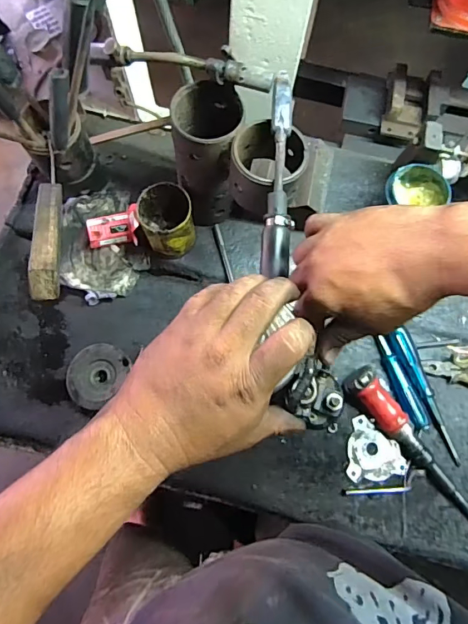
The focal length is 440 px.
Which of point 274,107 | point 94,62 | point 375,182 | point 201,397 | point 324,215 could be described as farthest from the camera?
point 375,182

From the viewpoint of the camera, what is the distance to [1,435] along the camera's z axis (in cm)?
65.6

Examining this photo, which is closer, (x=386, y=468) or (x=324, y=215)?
(x=324, y=215)

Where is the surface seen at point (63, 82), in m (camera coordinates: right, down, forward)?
(-0.161, -0.219, 0.391)

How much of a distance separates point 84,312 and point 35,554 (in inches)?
17.01

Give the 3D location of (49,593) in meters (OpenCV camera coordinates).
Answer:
(-0.109, 0.163, 0.292)

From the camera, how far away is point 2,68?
0.482 meters

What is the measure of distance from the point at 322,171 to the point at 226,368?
1.459ft

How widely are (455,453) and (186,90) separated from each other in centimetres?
60.4

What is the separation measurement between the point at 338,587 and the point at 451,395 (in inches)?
15.74

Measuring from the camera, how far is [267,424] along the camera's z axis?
1.161 feet

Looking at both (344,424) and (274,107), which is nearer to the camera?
(274,107)

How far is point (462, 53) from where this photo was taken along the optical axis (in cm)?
189.0

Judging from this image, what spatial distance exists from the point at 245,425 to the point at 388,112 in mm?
864

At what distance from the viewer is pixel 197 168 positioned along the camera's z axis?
53.6cm

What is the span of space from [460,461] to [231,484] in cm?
31.8

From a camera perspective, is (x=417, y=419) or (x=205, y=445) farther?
(x=417, y=419)

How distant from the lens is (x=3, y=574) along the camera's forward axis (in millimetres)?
276

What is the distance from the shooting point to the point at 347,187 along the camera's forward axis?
2.378 ft

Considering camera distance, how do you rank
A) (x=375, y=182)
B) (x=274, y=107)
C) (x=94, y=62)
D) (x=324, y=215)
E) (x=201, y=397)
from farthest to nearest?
1. (x=375, y=182)
2. (x=94, y=62)
3. (x=274, y=107)
4. (x=324, y=215)
5. (x=201, y=397)

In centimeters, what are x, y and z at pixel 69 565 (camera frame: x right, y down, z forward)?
(-9.9, 14.9, 29.4)

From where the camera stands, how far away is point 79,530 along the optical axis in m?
0.292

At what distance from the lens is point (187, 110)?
528 mm
